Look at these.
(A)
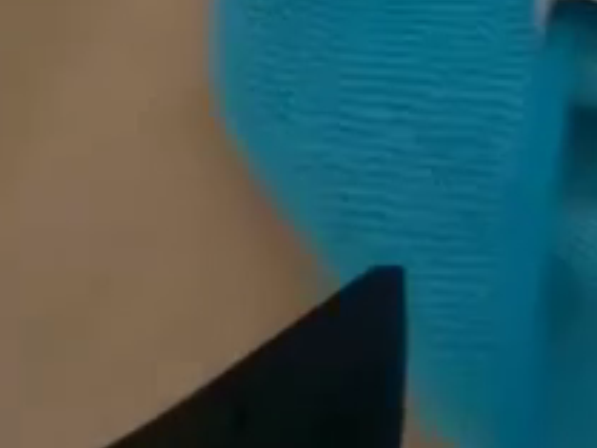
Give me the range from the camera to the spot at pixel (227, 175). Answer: 158 mm
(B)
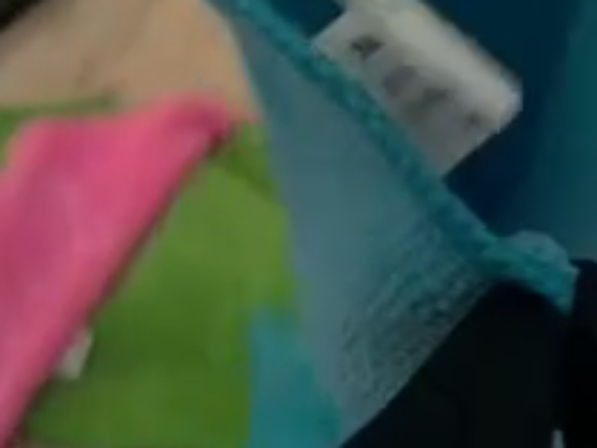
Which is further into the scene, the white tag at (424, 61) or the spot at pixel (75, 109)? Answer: The spot at pixel (75, 109)
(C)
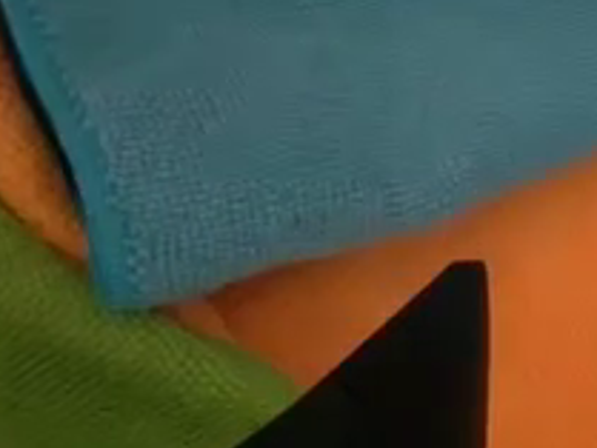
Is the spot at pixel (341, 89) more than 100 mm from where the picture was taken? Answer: Yes
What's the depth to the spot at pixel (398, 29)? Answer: 186 mm
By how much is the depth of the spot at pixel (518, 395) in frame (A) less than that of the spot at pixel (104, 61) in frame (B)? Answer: 463 mm
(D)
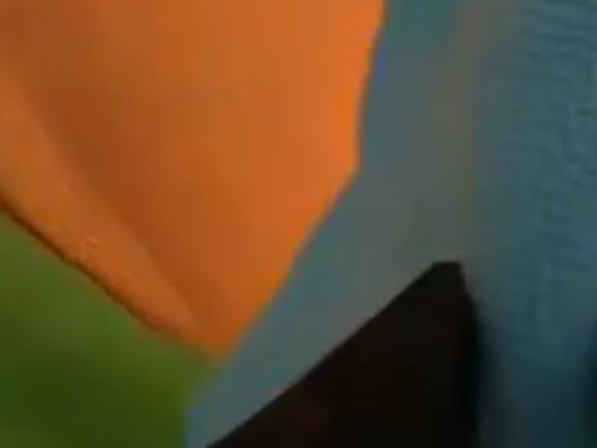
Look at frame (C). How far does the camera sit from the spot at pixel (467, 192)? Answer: 181 mm
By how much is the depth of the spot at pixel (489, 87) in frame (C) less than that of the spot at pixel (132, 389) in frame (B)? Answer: 271 mm
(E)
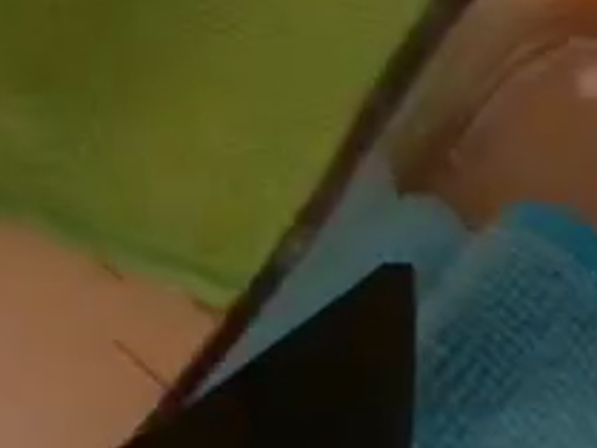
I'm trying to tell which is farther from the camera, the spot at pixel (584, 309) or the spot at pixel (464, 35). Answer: The spot at pixel (464, 35)
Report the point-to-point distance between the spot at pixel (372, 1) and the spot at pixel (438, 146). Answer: 27 mm
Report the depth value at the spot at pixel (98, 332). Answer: 183 mm
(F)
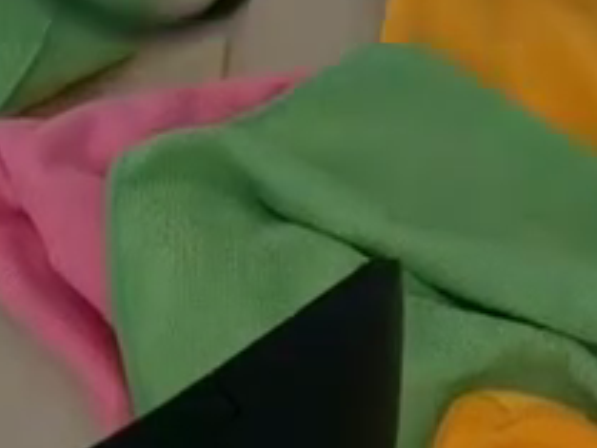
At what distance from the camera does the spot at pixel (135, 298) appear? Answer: 317 mm
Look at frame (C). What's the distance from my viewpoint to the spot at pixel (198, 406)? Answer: 168 mm
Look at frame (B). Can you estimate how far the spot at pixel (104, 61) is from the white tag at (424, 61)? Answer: 495 mm
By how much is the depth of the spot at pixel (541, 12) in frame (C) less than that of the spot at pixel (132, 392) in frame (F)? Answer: 136 mm
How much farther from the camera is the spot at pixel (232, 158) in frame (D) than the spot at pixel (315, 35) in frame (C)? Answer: 80 mm
